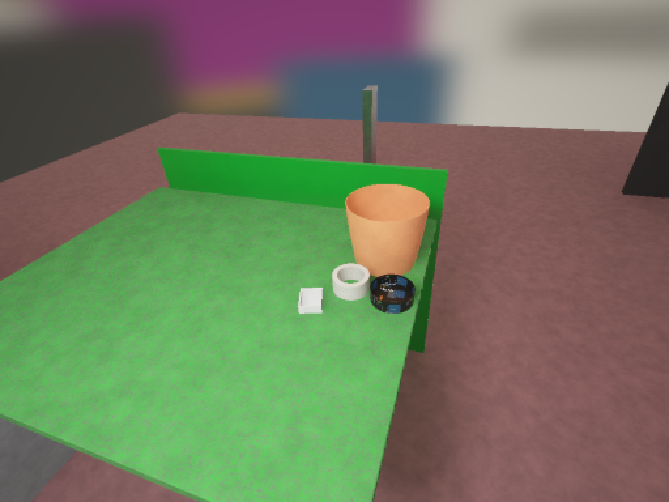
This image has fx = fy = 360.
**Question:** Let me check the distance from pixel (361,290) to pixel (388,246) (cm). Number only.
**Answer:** 13.8

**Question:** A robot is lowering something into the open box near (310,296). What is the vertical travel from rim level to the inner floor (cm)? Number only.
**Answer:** 2.0

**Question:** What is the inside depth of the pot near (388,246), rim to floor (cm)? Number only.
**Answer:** 19.2

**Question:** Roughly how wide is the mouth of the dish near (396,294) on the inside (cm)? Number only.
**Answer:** 11.5

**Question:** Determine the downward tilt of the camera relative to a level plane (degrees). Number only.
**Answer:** 34

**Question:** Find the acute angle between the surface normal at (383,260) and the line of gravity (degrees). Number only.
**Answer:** 81

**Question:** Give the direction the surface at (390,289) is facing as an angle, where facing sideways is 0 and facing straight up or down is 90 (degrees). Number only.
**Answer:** 88

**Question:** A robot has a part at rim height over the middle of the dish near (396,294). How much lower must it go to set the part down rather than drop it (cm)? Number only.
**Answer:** 3.1

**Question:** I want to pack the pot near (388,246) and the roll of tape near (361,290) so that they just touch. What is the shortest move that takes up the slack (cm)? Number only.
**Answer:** 2.1

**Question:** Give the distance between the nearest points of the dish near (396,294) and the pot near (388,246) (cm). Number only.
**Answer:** 2.4

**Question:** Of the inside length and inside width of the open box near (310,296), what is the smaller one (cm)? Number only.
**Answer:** 5.2

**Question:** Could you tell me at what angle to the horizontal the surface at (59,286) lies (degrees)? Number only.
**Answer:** 0

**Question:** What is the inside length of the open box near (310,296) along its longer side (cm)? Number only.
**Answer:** 6.5

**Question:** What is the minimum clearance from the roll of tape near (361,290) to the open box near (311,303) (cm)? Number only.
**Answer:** 3.1

